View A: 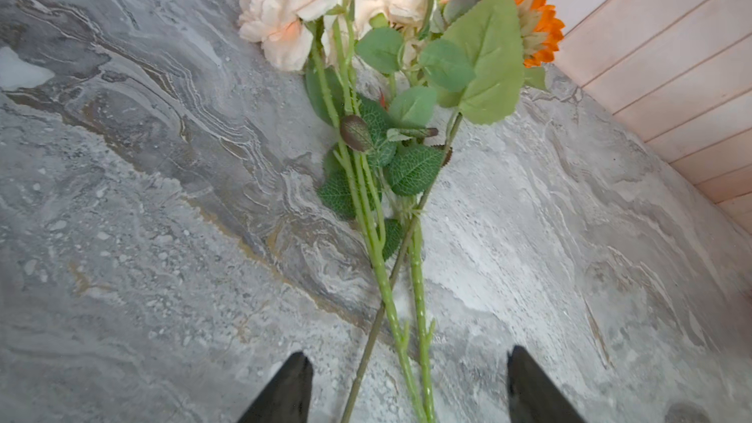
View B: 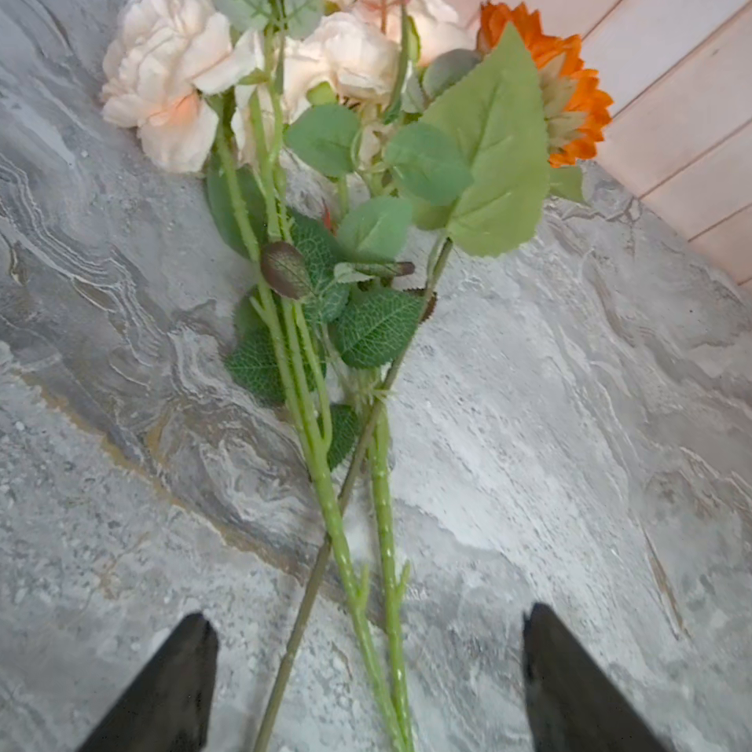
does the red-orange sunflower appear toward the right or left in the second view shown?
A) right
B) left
A) right
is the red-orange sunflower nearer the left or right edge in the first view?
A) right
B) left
A) right
